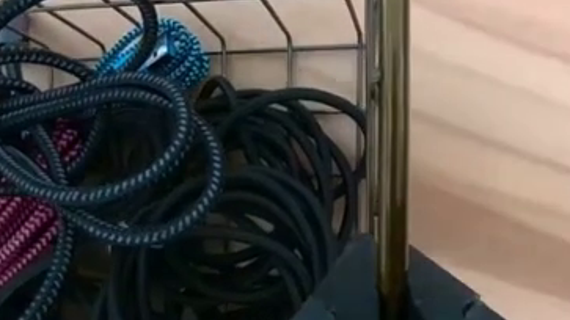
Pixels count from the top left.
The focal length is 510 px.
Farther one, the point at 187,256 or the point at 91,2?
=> the point at 91,2
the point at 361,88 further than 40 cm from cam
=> no
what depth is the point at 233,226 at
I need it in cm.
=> approximately 17.5 cm
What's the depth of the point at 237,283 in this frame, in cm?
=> approximately 18.4 cm
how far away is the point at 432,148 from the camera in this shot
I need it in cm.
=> approximately 19.1 cm
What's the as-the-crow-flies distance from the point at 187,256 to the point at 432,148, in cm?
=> approximately 9.9 cm
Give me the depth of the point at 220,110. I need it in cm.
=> approximately 19.2 cm
